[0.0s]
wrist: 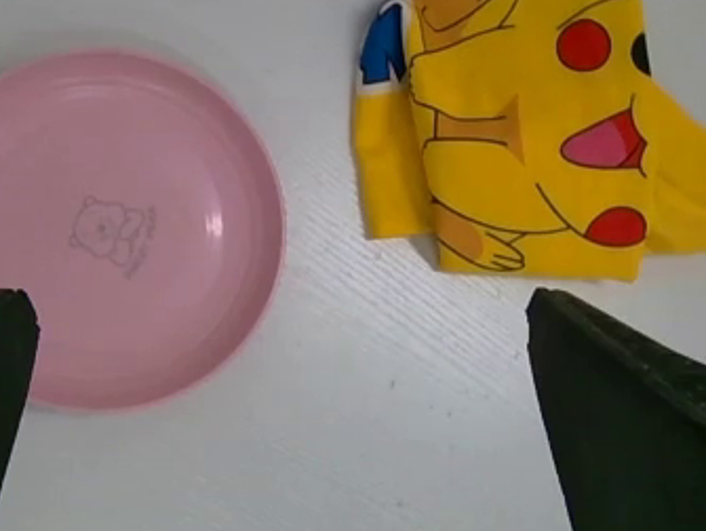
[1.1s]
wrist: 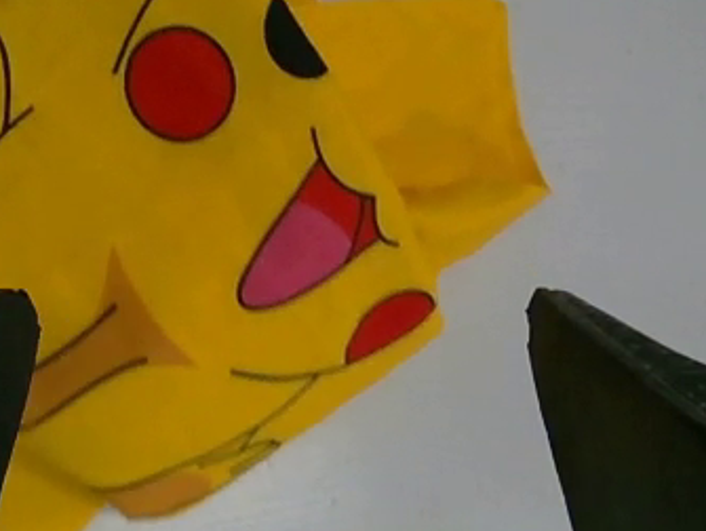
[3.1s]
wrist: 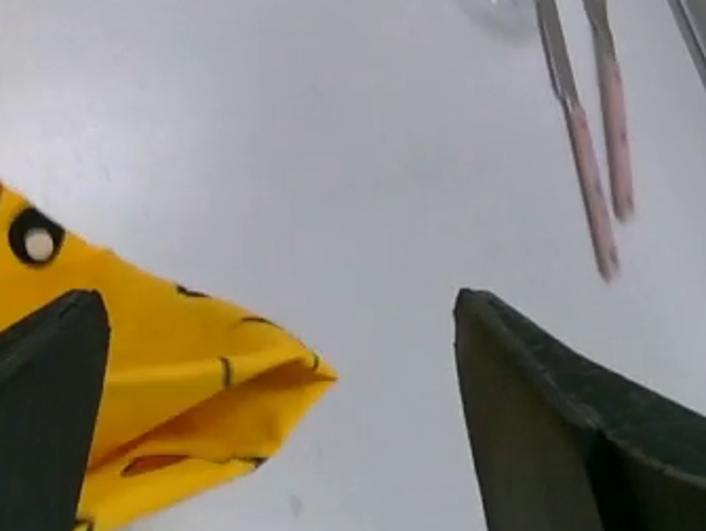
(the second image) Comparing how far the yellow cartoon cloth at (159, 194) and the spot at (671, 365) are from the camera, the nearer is the spot at (671, 365).
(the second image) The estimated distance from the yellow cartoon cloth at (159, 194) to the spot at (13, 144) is 0.046 m.
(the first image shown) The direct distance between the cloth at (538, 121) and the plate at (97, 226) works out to 0.273 m.
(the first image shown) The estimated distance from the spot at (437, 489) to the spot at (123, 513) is 0.192 m.
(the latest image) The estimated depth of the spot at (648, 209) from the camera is 0.583 m.
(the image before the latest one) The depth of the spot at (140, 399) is 0.268 m.
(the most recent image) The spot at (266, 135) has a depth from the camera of 0.416 m.
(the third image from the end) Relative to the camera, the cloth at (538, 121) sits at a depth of 0.513 m.
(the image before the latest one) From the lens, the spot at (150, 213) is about 0.255 m away.
